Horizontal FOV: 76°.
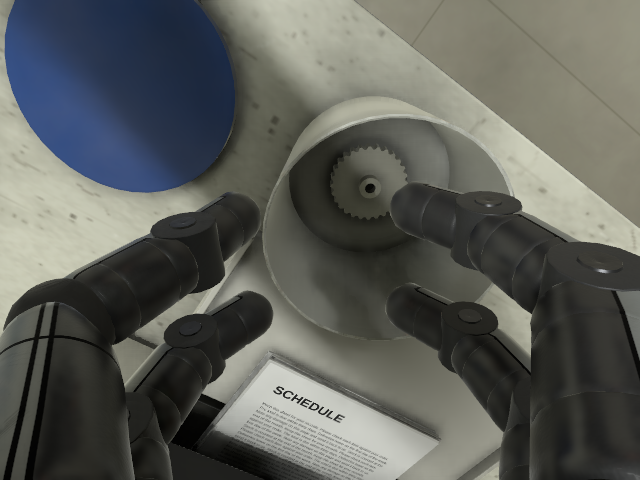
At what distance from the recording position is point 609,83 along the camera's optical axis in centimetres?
94.0

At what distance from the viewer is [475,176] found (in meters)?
0.202

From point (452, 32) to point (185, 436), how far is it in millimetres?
918

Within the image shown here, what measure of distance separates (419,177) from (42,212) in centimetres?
23.3

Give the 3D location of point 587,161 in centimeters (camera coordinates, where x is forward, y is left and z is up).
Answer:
(102.4, -66.5, 19.5)

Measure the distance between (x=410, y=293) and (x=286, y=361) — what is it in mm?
155

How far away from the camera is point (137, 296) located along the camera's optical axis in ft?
0.283

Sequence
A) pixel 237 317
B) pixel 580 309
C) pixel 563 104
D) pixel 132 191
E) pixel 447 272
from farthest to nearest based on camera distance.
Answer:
1. pixel 563 104
2. pixel 132 191
3. pixel 447 272
4. pixel 237 317
5. pixel 580 309

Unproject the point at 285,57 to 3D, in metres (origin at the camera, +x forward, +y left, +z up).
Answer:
(0.216, 0.018, 0.096)

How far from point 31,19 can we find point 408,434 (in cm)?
33.2

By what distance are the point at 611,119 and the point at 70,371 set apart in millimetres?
1210

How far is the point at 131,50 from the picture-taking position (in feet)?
0.673

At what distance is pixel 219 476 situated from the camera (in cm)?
25.9

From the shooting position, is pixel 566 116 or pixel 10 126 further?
pixel 566 116

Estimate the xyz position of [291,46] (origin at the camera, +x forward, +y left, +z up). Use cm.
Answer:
(21.4, 1.5, 10.0)

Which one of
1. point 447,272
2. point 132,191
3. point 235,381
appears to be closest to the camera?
point 447,272

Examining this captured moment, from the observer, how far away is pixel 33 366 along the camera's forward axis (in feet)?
0.191

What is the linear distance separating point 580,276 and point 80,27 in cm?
23.4

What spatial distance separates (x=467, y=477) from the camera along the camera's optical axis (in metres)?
0.327

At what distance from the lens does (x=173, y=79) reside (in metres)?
0.211

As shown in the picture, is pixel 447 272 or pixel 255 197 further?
pixel 255 197

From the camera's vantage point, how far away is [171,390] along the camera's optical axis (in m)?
0.106

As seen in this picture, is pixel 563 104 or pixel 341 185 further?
pixel 563 104
